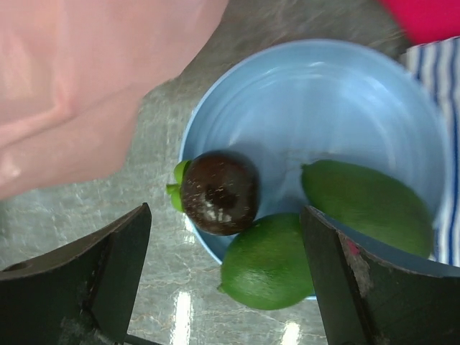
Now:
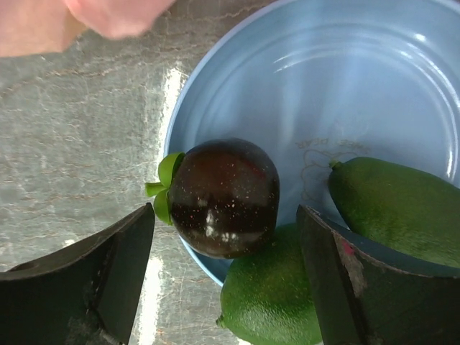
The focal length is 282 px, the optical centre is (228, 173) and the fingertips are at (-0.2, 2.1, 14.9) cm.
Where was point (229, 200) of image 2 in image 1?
[221, 190]
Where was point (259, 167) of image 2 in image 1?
[241, 166]
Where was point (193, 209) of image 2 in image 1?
[197, 197]
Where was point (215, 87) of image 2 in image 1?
[217, 113]
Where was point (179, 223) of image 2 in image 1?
[187, 209]
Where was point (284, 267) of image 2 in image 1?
[266, 239]
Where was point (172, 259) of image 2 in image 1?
[188, 252]
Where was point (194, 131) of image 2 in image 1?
[202, 146]
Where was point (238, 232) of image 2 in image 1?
[229, 212]
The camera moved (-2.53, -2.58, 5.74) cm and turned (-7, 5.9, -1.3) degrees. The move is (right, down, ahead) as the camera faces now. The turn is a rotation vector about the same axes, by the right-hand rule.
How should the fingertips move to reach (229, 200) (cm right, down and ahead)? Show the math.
Same point in image 1: (221, 190)
Lens distortion: small
With the camera's turn undone = (221, 190) rotated by (7, -5.9, 1.3) degrees = (192, 155)
Parallax in y = 155 - 200 = -45 px
Pixels from centre = 155 - 173 = -18 px
Depth = (focal length × move down - pixels from centre × move ahead) / parallax = (282 × (-2.58) - (-18) × 5.74) / (-45) = (-727.56 - (-103.32)) / (-45) = -624.24 / (-45) = 13.9 cm
Right of the camera = (x - centre x) × depth / focal length = (229 - 228) × 13.9 / 282 = 0.0 cm
Down from the camera = (y - centre y) × depth / focal length = (200 - 173) × 13.9 / 282 = 1.3 cm
From the fingertips = (right, down, depth) - fingertips = (0.0, 1.3, 13.9) - (-0.2, 2.1, 14.9) = (0.2, -0.8, -1.0) cm
Is that point where the fingertips would close? maybe
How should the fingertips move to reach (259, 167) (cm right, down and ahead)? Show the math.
Same point in image 1: (241, 166)
Lens distortion: small
With the camera's turn undone = (241, 166) rotated by (7, -5.9, 1.3) degrees = (212, 131)
Parallax in x = 212 - 259 = -47 px
Pixels from centre = 212 - 228 = -16 px
Depth = (focal length × move right - pixels from centre × move ahead) / parallax = (282 × (-2.53) - (-16) × 5.74) / (-47) = (-713.46 - (-91.84)) / (-47) = -621.62 / (-47) = 13.2 cm
Right of the camera = (x - centre x) × depth / focal length = (259 - 228) × 13.2 / 282 = 1.5 cm
Down from the camera = (y - centre y) × depth / focal length = (167 - 173) × 13.2 / 282 = -0.3 cm
From the fingertips = (right, down, depth) - fingertips = (1.5, -0.3, 13.2) - (-0.2, 2.1, 14.9) = (1.7, -2.4, -1.7) cm
Is that point where the fingertips would close? no
